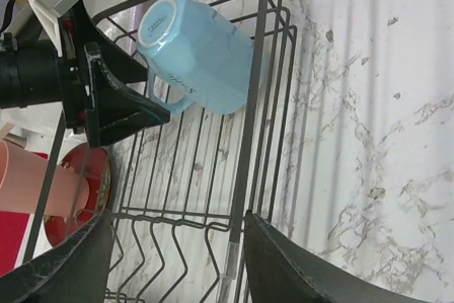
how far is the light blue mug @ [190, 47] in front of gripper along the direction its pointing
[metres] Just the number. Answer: 0.207
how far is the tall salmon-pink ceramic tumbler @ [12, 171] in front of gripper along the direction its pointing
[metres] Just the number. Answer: 0.215
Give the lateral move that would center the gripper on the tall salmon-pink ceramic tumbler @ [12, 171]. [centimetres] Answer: 19.5 to the left
